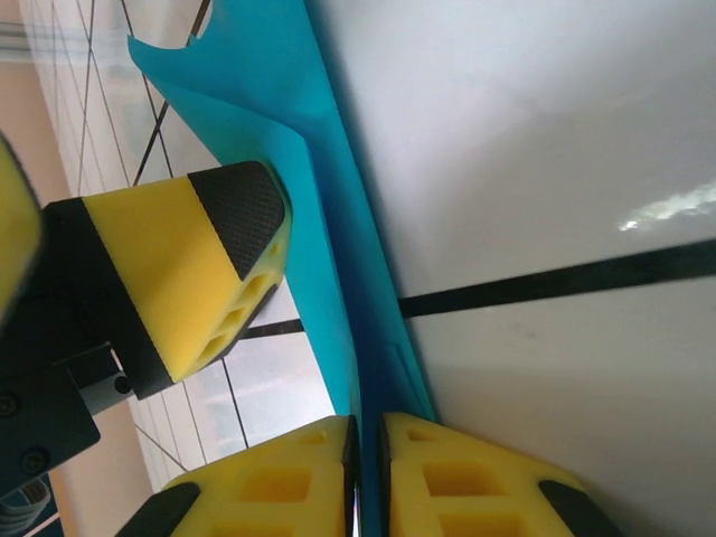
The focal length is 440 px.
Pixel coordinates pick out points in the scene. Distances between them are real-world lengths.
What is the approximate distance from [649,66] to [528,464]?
5.6 centimetres

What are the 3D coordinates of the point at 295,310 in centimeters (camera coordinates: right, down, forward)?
(-1.8, 1.1, 12.7)

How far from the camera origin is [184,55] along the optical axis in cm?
12.7

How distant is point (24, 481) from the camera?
0.326 ft

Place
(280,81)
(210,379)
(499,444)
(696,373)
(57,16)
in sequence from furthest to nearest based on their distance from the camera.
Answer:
(57,16) > (210,379) > (280,81) > (499,444) > (696,373)

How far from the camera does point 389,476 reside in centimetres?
6.8

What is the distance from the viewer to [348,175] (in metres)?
0.087

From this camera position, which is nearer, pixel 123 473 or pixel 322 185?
pixel 322 185

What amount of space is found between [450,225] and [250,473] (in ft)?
0.169

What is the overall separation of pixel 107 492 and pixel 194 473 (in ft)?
2.265

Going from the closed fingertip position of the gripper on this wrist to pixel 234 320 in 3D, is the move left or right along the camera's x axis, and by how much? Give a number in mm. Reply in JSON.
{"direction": "left", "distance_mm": 37}

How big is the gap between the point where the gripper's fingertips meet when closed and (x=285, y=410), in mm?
65

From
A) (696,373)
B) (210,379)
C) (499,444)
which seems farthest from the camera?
(210,379)

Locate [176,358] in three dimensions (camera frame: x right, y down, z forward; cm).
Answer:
(-4.9, 2.3, 11.9)

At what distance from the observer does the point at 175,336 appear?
0.382ft

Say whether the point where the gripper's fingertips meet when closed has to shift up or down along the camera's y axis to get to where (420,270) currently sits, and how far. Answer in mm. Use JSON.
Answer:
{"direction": "up", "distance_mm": 35}

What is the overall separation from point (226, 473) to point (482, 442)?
0.042 m

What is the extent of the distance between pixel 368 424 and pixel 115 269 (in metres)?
0.077

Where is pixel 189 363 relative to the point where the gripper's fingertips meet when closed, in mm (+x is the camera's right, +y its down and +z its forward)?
(-47, -10, 26)

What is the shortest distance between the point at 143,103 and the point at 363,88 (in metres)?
0.169

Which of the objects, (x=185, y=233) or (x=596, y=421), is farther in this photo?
(x=185, y=233)

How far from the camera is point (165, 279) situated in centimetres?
11.2

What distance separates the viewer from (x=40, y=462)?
0.339ft

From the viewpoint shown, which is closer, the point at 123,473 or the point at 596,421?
the point at 596,421

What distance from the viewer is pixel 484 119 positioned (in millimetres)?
64

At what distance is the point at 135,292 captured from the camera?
0.382 ft

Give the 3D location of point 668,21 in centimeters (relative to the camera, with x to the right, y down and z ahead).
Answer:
(3.2, -2.6, 4.5)
